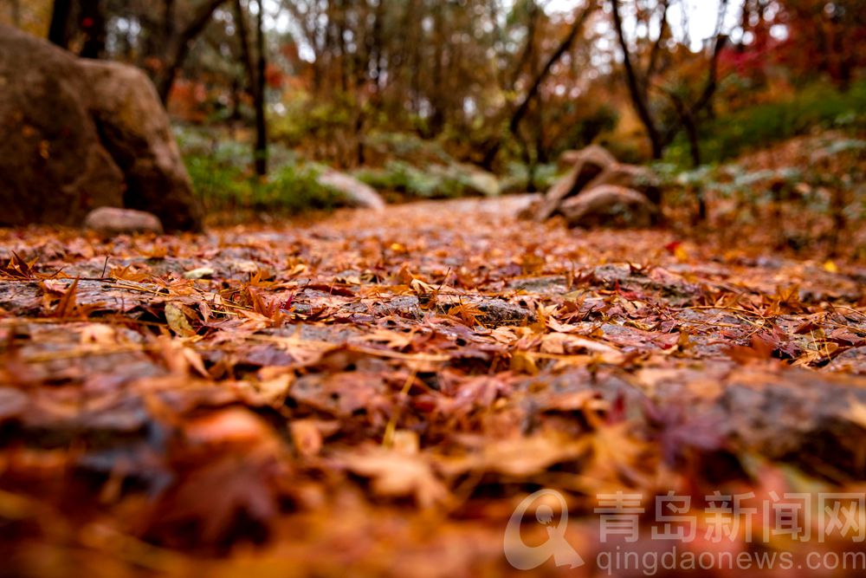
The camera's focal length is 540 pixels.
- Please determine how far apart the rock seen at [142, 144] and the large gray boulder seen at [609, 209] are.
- I'd say 2.36 metres.
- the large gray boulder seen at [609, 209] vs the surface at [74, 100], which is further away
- The large gray boulder seen at [609, 209] lies farther out.
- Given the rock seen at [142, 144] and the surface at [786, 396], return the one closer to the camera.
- Closer: the surface at [786, 396]
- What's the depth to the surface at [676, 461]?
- Estimated at 0.72 metres.
